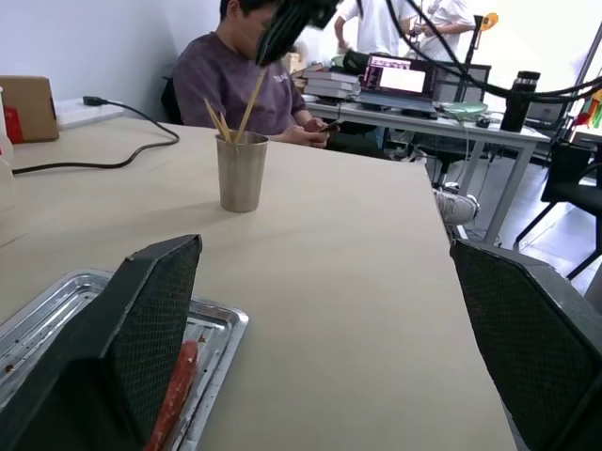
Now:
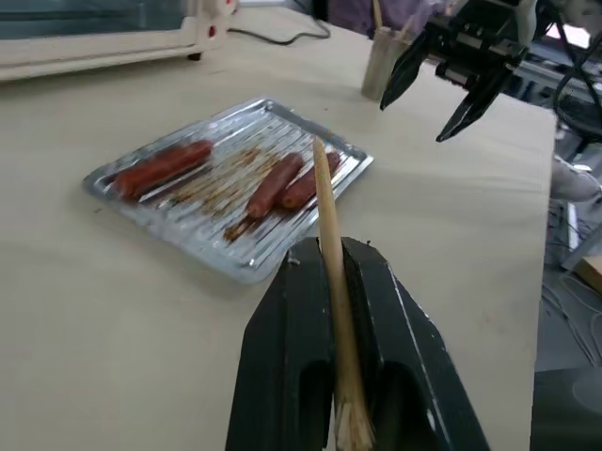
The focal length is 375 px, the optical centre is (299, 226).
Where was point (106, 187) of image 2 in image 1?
out of view
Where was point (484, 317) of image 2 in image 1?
out of view
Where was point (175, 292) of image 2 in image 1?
out of view
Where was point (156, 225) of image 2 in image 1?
out of view
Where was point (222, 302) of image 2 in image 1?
out of view
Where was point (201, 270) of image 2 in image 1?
out of view
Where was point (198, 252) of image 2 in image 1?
out of view
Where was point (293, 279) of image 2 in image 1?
on the gripper
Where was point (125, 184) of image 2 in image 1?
out of view
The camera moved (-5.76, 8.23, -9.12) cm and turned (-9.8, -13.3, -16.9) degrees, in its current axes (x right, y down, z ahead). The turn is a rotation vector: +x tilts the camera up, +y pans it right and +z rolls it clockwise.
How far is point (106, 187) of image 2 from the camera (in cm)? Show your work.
Match in image 1: out of view, so can't triangulate
Estimated depth ≈ 24.1 cm
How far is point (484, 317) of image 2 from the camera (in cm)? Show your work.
Match in image 1: out of view, so can't triangulate
Estimated depth ≈ 24.7 cm
